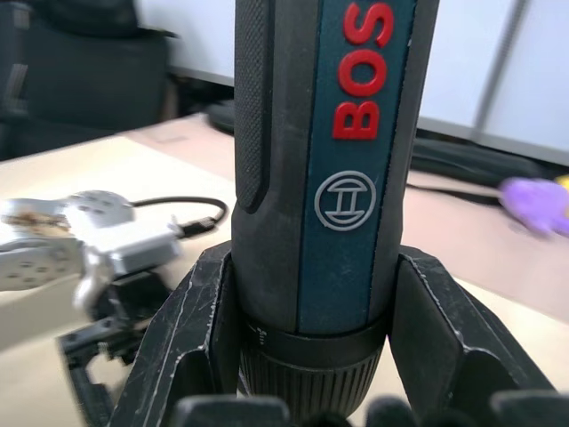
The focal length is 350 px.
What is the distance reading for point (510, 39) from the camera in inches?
27.14

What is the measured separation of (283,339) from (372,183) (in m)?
0.037

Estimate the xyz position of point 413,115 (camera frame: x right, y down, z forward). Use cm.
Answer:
(2.4, -1.7, 6.5)

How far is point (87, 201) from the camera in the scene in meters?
0.261

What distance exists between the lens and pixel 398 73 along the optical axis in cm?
6.1

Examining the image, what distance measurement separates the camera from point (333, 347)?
0.074 metres

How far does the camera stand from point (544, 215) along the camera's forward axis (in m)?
0.429

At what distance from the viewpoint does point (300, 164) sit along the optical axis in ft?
0.204

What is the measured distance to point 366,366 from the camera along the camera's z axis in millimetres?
81

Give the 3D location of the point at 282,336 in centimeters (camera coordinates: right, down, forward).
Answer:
(-0.1, 2.7, 7.4)

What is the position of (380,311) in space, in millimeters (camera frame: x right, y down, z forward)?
(21, 22, 77)

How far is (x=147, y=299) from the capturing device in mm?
223

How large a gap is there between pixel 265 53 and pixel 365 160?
26mm

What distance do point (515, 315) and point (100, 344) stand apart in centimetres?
33.2

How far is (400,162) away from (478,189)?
0.549 metres

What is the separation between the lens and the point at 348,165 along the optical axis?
6.3cm

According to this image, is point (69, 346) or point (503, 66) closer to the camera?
point (69, 346)

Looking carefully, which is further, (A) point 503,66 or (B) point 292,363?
(A) point 503,66

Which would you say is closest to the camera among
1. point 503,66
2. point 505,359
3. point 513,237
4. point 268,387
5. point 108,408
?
point 505,359

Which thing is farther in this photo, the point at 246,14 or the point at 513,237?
the point at 513,237

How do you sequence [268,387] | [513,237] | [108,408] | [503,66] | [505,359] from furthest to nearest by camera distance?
[503,66] > [513,237] > [108,408] > [268,387] > [505,359]

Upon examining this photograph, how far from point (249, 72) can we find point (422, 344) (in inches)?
2.39
